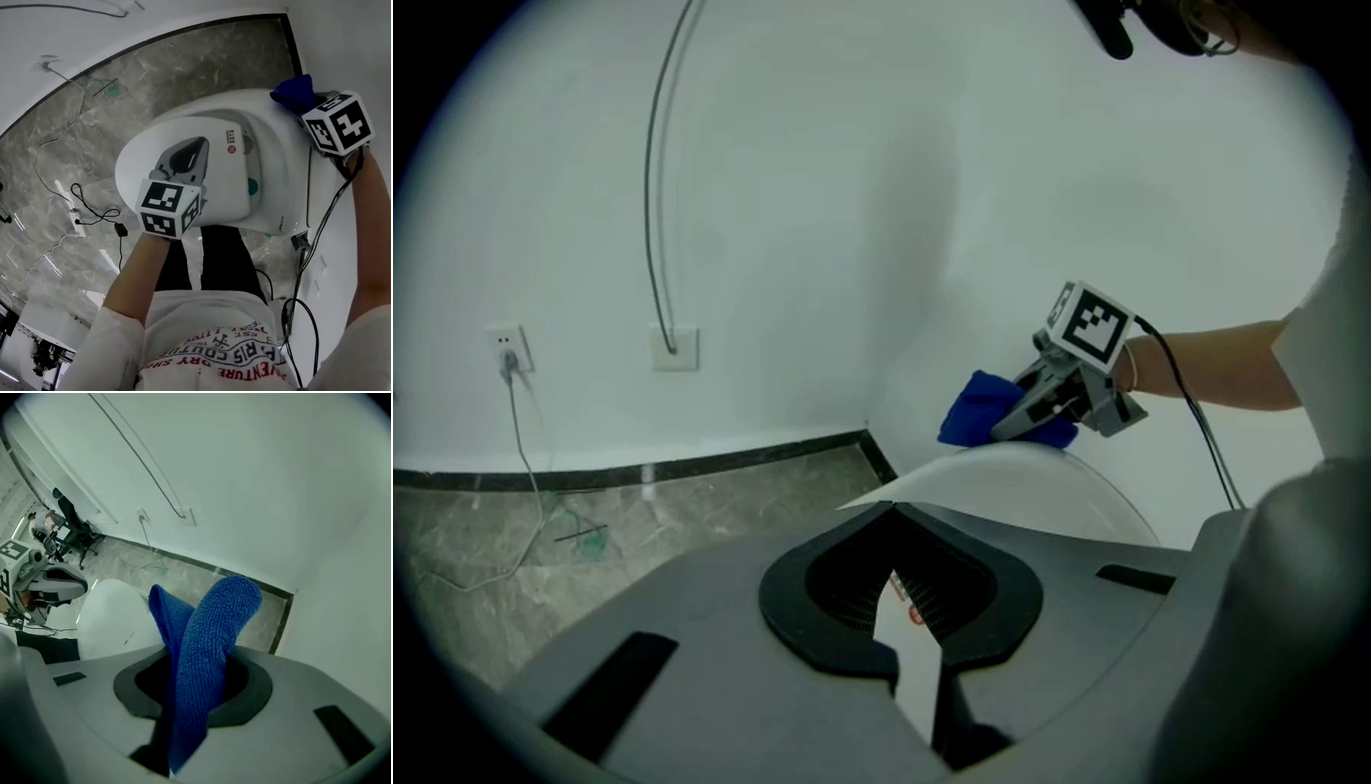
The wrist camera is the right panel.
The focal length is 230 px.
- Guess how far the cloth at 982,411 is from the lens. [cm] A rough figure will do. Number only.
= 26
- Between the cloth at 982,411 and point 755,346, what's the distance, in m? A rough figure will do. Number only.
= 0.44
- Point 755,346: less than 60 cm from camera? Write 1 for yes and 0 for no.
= 1
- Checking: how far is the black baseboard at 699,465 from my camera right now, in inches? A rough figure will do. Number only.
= 21
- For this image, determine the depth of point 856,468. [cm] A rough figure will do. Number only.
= 86
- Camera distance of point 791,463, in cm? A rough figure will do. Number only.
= 74
